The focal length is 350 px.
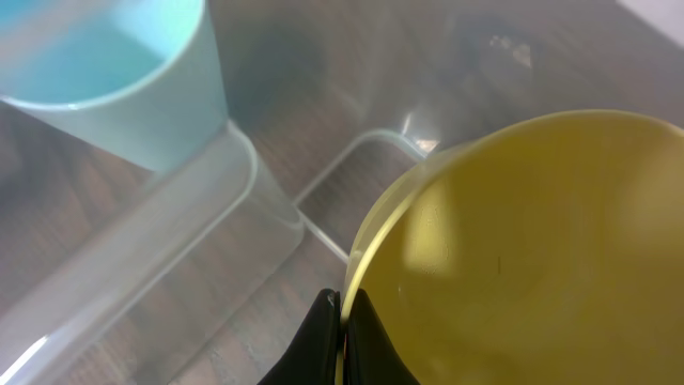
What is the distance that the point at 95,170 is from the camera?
0.587 feet

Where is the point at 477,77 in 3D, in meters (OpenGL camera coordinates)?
(0.086, 0.071, -0.215)

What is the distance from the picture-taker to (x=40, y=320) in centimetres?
15.7

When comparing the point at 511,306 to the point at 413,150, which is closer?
the point at 511,306

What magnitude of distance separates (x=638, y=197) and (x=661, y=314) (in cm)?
4.2

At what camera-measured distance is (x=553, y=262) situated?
12.9 centimetres

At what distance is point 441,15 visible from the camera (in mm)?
227

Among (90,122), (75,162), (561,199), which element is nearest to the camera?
(561,199)

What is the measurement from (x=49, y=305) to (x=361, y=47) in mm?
212

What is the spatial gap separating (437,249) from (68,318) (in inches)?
6.61

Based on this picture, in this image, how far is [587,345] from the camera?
12.5 cm

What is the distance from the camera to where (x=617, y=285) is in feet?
0.408

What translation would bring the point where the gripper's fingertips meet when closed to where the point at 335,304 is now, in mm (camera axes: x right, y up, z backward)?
(-1, 8, 11)

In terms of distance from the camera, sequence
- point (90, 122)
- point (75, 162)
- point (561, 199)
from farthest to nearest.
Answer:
point (75, 162)
point (90, 122)
point (561, 199)

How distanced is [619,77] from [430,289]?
0.688 feet

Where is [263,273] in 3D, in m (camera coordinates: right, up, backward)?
(-0.037, -0.040, -0.170)

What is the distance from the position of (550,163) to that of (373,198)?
8.8 centimetres

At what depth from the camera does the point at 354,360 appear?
6.3 centimetres

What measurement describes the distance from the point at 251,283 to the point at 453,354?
95 mm

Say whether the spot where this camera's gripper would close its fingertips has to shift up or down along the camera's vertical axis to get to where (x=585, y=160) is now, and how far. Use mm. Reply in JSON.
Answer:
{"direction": "up", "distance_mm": 45}

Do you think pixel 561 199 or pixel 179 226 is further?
pixel 179 226

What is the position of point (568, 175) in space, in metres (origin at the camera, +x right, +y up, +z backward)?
(0.078, 0.005, -0.117)

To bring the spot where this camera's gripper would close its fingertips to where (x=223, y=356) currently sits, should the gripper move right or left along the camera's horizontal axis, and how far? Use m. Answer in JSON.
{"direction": "left", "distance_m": 0.052}

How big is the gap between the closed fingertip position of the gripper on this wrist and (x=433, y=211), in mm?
49

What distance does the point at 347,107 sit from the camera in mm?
202

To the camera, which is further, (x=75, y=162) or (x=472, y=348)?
(x=75, y=162)

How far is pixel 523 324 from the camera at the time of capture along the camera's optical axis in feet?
0.424
